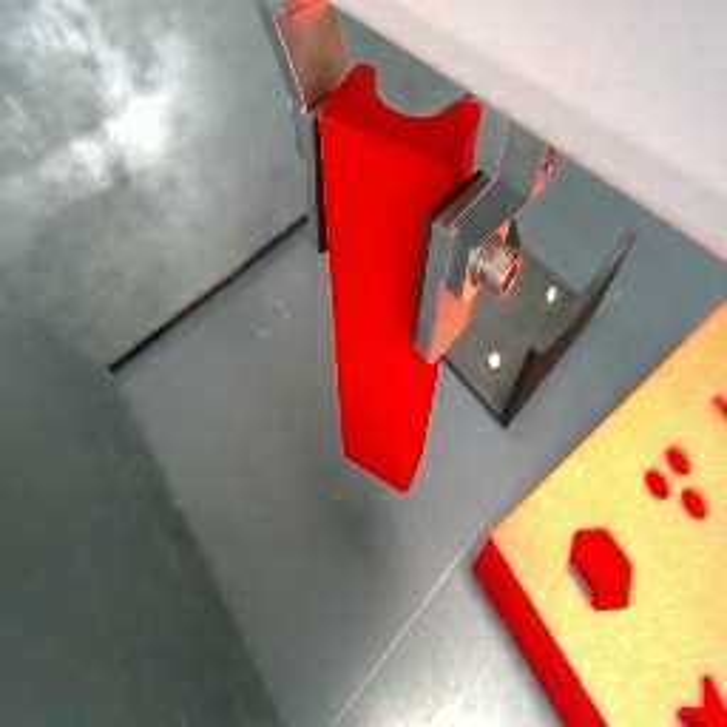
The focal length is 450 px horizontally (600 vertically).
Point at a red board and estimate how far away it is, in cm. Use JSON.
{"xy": [384, 171], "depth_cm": 12.8}
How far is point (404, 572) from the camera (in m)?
0.287
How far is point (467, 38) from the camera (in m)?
0.072
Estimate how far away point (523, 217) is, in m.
0.423
